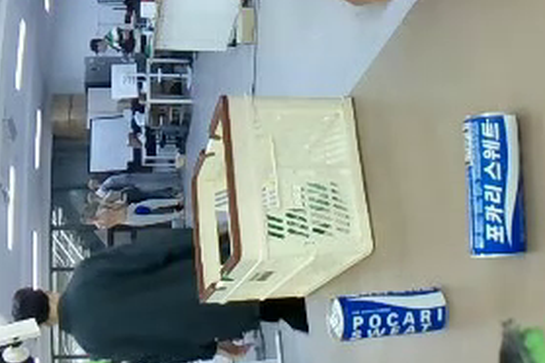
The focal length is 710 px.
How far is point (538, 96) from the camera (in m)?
0.571
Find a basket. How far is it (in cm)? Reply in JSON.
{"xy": [282, 223], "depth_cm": 81.5}
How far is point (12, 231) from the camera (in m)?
4.675
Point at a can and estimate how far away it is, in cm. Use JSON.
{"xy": [491, 135], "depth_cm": 58.8}
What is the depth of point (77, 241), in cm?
477.4
